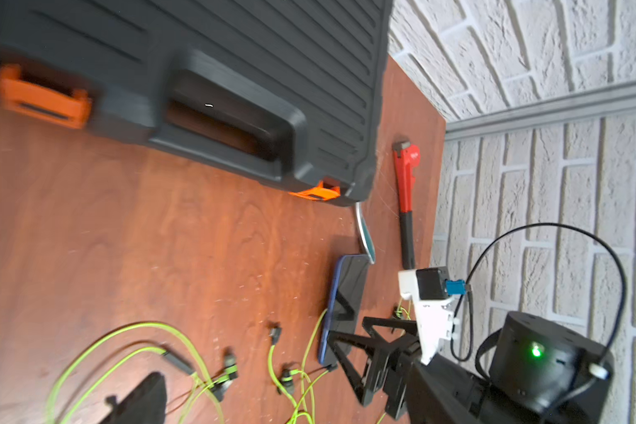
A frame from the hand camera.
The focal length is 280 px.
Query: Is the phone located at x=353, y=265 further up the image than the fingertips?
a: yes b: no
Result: a
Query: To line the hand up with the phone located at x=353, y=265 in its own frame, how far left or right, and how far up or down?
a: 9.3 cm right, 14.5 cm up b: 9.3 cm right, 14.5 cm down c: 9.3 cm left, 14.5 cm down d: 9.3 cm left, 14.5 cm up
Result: b
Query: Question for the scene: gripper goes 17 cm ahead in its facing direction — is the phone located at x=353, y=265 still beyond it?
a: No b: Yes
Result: b
